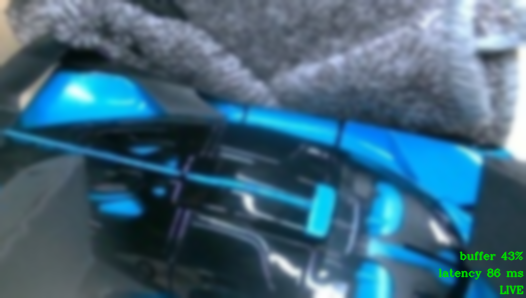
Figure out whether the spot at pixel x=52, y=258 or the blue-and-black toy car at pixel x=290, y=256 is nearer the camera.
the spot at pixel x=52, y=258
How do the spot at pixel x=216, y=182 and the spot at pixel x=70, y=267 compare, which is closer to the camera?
the spot at pixel x=70, y=267
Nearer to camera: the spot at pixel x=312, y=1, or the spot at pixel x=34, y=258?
the spot at pixel x=34, y=258
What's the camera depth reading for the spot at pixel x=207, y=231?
around 9.6 centimetres
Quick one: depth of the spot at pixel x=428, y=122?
around 11.8 centimetres
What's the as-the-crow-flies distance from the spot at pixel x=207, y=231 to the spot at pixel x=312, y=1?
around 6.2 centimetres
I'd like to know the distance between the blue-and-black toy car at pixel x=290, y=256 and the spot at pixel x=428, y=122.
around 5.0 centimetres
